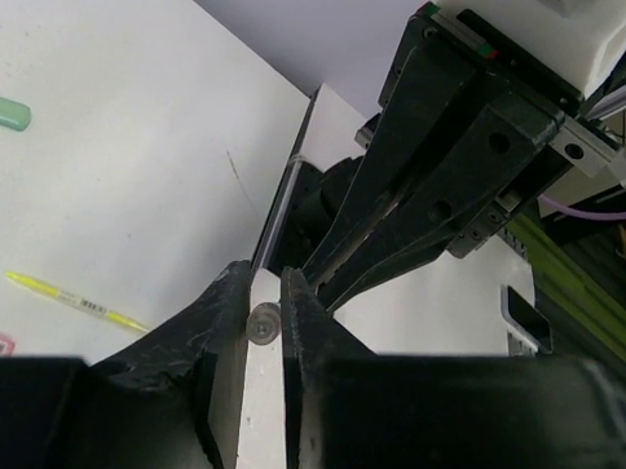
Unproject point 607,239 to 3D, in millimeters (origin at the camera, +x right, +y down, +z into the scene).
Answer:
(2298, 38, 4080)

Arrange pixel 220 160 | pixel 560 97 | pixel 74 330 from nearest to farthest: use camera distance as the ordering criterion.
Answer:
pixel 560 97 → pixel 74 330 → pixel 220 160

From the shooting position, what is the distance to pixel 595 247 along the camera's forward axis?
3.83 meters

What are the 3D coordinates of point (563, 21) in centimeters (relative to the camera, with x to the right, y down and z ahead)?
(7.3, -6.2, 14.9)

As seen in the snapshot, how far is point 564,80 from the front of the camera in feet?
0.53

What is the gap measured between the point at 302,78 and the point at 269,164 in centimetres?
23.1

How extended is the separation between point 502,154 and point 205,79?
1.928 ft

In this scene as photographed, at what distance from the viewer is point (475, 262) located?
0.95 m

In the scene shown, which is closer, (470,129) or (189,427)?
(189,427)

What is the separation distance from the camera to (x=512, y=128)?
15.8 cm

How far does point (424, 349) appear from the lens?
2.477ft

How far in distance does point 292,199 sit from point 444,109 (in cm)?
52.0

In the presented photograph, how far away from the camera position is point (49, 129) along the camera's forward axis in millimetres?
501

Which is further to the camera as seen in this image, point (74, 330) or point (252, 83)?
point (252, 83)

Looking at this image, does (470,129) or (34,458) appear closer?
(34,458)

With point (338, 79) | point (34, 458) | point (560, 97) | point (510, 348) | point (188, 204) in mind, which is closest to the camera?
point (34, 458)

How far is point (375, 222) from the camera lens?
0.662 feet

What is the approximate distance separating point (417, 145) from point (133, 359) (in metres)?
0.13

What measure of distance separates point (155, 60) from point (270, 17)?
0.23 meters

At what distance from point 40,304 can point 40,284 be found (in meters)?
0.02

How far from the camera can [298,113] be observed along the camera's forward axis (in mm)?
787

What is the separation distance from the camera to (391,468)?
3.1cm

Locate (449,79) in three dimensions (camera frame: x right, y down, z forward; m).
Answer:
(0.044, -0.050, 0.165)
